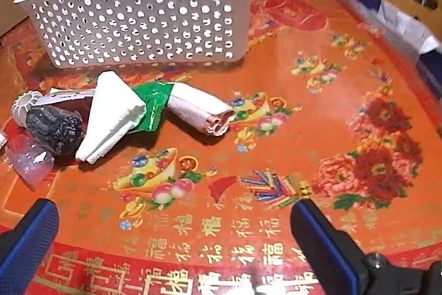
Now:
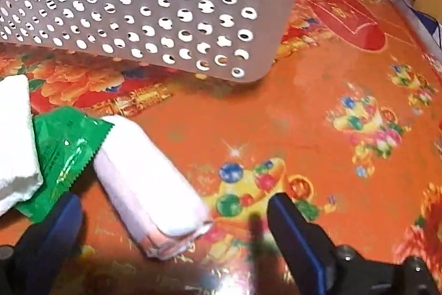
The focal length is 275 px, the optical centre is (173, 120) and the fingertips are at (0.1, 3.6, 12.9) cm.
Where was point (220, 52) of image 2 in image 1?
[217, 45]
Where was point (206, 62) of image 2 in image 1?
[210, 53]
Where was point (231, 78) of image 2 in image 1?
[226, 59]
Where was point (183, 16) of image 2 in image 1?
[193, 30]
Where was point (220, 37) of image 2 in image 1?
[215, 36]
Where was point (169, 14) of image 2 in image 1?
[183, 31]
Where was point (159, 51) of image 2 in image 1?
[183, 51]
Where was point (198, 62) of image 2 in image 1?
[206, 54]
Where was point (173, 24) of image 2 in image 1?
[188, 35]
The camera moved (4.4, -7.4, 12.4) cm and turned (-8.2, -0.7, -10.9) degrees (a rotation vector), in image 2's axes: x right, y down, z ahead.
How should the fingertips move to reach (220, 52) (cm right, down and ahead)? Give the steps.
Same point in image 1: (217, 45)
Lens distortion: small
With the camera's turn undone = (217, 45) rotated by (8.2, 0.7, 10.9) degrees = (241, 11)
Parallax in y = 11 - 52 = -41 px
Pixels from centre = 11 - 120 = -109 px
Depth = (focal length · move down - pixels from centre · move ahead) / parallax = (275 · (-7.4) - (-109) · 12.4) / (-41) = (-2035 - (-1351.6)) / (-41) = -683.4 / (-41) = 16.7 cm
Right of the camera ≈ 3.0 cm
Down from the camera ≈ -4.3 cm
From the fingertips = (right, down, depth) - fingertips = (3.0, -4.3, 16.7) - (0.1, 3.6, 12.9) = (2.9, -7.9, 3.8) cm
Between the fingers? no
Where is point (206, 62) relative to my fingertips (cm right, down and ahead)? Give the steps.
Same point in image 1: (210, 53)
Lens distortion: small
With the camera's turn undone = (210, 53) rotated by (8.2, 0.7, 10.9) degrees = (232, 19)
Parallax in y = 19 - 62 = -43 px
Pixels from centre = 19 - 120 = -101 px
Depth = (focal length · move down - pixels from centre · move ahead) / parallax = (275 · (-7.4) - (-101) · 12.4) / (-43) = (-2035 - (-1252.4)) / (-43) = -782.6 / (-43) = 18.2 cm
Right of the camera = (x - centre x) · depth / focal length = (206 - 173) · 18.2 / 275 = 2.2 cm
Down from the camera = (y - centre y) · depth / focal length = (62 - 120) · 18.2 / 275 = -3.8 cm
From the fingertips = (right, down, depth) - fingertips = (2.2, -3.8, 18.2) - (0.1, 3.6, 12.9) = (2.1, -7.4, 5.3) cm
Between the fingers? no
